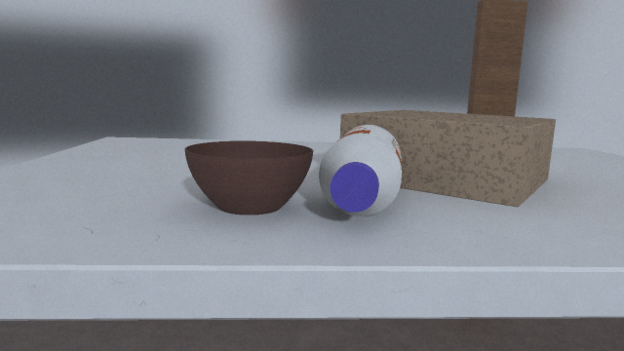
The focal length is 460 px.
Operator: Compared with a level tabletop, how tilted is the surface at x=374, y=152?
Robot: 41°
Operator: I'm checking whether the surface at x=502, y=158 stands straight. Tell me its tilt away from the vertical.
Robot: 0°
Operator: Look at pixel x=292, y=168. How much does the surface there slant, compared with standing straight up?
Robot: 13°
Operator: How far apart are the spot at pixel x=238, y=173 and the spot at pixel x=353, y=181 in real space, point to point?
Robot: 3 inches
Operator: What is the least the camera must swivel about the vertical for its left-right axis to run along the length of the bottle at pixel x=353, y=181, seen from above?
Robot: 80°
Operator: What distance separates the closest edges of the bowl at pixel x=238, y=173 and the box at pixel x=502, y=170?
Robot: 4 inches
